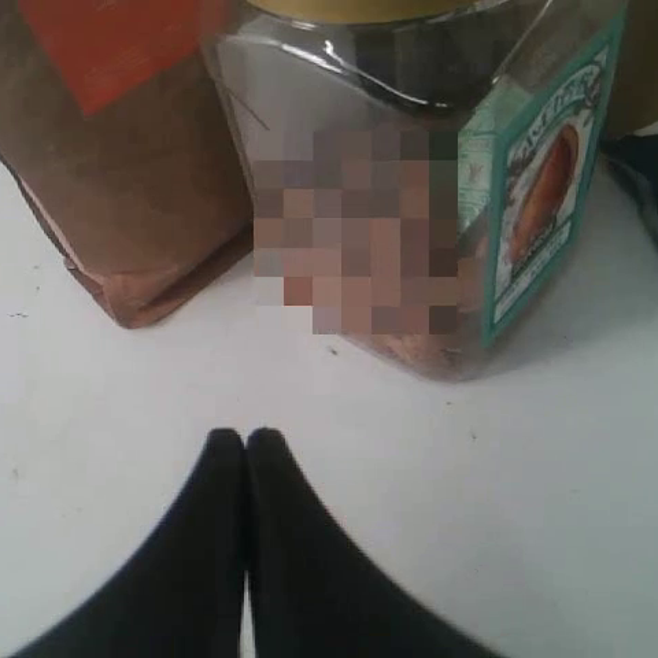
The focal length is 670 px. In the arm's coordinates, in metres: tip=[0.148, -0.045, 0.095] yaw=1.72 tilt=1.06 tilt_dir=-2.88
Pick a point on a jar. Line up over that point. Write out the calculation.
Jar: at (416, 206)
Going straight down, the gripper lands at: (317, 632)
Error right in the picture ~ 0.042 m
Error up in the picture ~ 0.080 m
Picture right, in the arm's axes = (cos(yaw), sin(yaw)) = (cos(1.72), sin(1.72)) = (-0.149, 0.989)
Picture up, in the arm's axes = (-sin(yaw), cos(yaw)) = (-0.989, -0.149)
Move = error right * picture right + error up * picture up = 0.042 * (-0.149, 0.989) + 0.080 * (-0.989, -0.149) = (-0.085, 0.030) m
Goal = tip + move = (0.148, -0.045) + (-0.085, 0.030) = (0.063, -0.015) m
Distance to move = sqrt((-0.085)**2 + 0.030**2) = 0.090 m
Lined up to begin with (within 0.02 m)? 0.090 >= 0.02, so no
